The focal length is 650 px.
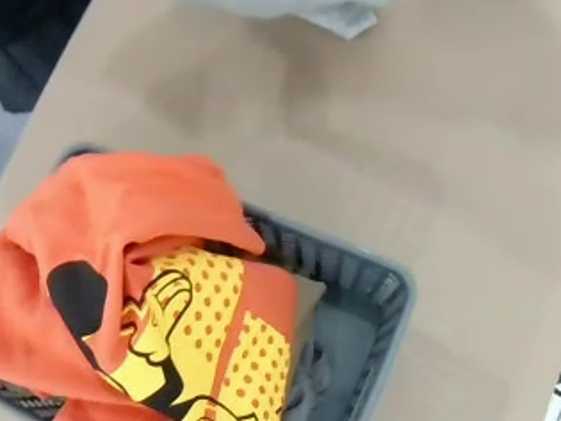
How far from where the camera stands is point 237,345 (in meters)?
0.413

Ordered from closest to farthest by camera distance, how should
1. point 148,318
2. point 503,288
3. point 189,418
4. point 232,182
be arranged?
point 148,318
point 189,418
point 503,288
point 232,182

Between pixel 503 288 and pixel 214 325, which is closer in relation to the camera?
pixel 214 325

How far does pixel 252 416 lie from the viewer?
403mm

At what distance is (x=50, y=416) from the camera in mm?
466

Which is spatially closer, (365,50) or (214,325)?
(214,325)

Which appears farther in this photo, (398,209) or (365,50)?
(365,50)

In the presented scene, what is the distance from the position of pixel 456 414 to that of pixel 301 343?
168 millimetres

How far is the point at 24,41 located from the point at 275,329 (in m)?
0.589

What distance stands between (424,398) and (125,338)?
31.6 cm

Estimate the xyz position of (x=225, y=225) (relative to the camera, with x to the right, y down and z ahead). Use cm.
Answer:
(-3.5, 0.9, 41.4)

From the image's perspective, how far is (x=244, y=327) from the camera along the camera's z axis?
42.1 centimetres

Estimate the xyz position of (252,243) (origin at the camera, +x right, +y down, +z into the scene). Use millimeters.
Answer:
(-20, 23, 445)

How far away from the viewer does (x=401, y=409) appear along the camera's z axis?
55.3 cm

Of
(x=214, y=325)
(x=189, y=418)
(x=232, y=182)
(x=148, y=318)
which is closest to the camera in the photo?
(x=148, y=318)

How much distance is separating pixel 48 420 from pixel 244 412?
171 mm

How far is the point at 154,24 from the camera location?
678 mm

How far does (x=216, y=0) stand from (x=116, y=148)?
198 millimetres

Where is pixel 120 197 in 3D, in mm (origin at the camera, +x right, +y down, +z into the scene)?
(-93, -9, 370)

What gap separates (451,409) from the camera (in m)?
0.550

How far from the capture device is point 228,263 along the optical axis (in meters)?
0.426

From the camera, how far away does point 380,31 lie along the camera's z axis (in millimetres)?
658

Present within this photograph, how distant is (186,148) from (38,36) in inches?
13.48
